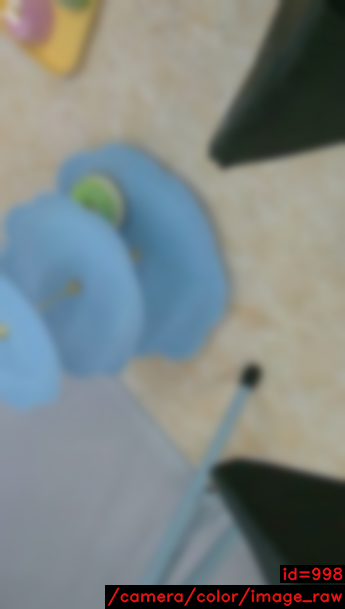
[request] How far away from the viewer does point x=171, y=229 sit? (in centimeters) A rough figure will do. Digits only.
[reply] 55
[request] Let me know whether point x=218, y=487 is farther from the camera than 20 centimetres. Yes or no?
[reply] no
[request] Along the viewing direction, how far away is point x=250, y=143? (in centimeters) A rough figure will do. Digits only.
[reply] 13
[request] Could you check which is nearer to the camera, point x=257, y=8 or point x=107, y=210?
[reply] point x=257, y=8
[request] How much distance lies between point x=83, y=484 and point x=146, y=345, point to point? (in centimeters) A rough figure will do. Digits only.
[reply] 20
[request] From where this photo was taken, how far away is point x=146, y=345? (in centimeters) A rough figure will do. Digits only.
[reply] 64
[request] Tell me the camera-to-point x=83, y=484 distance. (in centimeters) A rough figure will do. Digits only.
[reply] 66
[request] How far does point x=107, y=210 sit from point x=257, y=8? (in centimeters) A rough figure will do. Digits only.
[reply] 25
